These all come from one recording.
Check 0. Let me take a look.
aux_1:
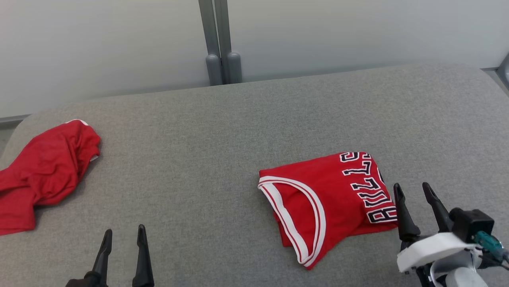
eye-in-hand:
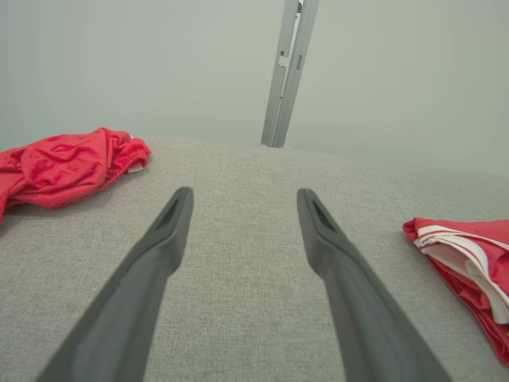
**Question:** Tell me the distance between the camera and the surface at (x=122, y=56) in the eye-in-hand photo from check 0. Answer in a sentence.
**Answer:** Relative to the camera, the surface at (x=122, y=56) in the eye-in-hand photo from check 0 sits at a depth of 636 mm.

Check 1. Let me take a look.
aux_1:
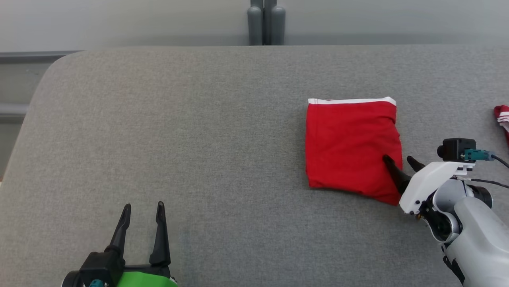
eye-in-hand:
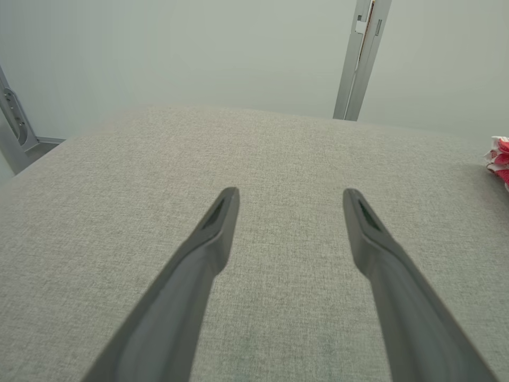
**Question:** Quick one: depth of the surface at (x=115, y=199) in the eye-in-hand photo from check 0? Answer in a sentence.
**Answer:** The surface at (x=115, y=199) in the eye-in-hand photo from check 0 appears at a camera distance of 280 mm.

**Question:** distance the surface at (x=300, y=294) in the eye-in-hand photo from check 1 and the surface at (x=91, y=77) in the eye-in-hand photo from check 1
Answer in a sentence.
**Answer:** The distance from the surface at (x=300, y=294) in the eye-in-hand photo from check 1 to the surface at (x=91, y=77) in the eye-in-hand photo from check 1 is 887 mm.

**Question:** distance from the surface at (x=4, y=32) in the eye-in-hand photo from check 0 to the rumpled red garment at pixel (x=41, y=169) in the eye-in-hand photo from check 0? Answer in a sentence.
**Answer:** From the surface at (x=4, y=32) in the eye-in-hand photo from check 0 to the rumpled red garment at pixel (x=41, y=169) in the eye-in-hand photo from check 0 it is 671 mm.

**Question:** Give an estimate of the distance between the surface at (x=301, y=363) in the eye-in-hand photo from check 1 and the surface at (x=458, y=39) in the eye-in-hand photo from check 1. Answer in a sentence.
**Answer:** The segment joining the surface at (x=301, y=363) in the eye-in-hand photo from check 1 and the surface at (x=458, y=39) in the eye-in-hand photo from check 1 has a length of 765 mm.

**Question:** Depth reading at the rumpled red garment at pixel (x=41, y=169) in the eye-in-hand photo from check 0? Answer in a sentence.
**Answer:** The rumpled red garment at pixel (x=41, y=169) in the eye-in-hand photo from check 0 appears at a camera distance of 241 mm.

